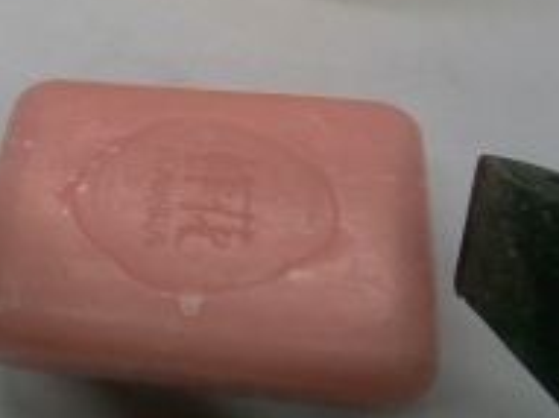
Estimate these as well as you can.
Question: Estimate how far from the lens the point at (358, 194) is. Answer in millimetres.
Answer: 109

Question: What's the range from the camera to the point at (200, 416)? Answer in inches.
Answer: 4.6

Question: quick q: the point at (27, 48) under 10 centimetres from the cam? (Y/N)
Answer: N

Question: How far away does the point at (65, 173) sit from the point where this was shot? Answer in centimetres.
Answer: 10.3

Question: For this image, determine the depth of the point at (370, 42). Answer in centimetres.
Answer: 16.2

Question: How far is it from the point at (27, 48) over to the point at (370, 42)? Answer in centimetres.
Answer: 8.6

